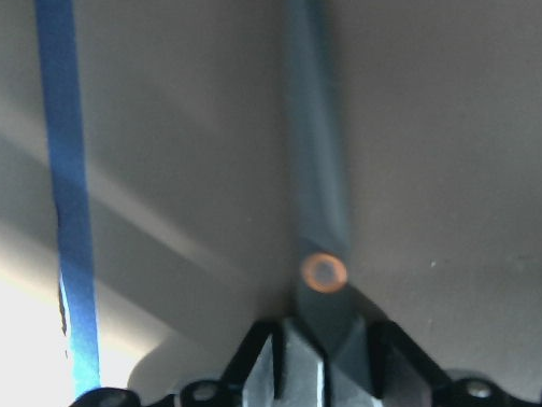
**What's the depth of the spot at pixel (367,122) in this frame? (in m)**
0.134 m

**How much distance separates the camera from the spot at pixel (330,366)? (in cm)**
13.7 cm

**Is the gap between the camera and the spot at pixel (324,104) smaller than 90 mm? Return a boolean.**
false

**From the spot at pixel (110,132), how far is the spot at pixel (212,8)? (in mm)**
43 mm

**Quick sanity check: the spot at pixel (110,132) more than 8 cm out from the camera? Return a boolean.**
true

